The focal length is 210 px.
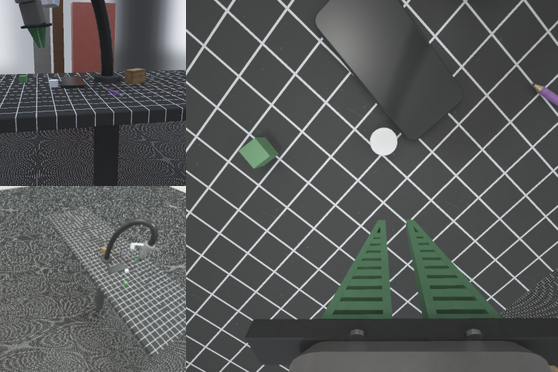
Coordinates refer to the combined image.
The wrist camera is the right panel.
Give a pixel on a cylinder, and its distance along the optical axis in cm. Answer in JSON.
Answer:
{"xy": [383, 141], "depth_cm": 20.5}

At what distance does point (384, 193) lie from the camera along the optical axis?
239 mm

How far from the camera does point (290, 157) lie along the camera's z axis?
227 mm

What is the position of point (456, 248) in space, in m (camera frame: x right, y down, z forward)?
(0.105, 0.077, 0.258)

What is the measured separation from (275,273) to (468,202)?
251 mm

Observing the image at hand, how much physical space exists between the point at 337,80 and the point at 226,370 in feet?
1.363

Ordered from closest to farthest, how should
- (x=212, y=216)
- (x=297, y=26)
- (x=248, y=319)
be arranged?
(x=297, y=26) < (x=212, y=216) < (x=248, y=319)

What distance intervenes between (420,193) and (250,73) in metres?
0.215

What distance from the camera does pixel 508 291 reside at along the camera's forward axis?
27.5 cm

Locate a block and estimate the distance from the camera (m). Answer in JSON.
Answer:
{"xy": [258, 152], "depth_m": 0.203}

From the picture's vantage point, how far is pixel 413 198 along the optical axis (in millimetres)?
241

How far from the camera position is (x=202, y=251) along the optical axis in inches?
9.88

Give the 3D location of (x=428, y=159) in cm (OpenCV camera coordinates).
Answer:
(6.2, -3.0, 23.1)

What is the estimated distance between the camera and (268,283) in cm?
26.4

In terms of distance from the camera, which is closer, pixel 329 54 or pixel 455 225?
pixel 329 54

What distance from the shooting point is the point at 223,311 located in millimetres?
272

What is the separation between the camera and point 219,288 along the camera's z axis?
264 mm

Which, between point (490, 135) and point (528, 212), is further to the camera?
point (528, 212)

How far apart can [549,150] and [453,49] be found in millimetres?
154
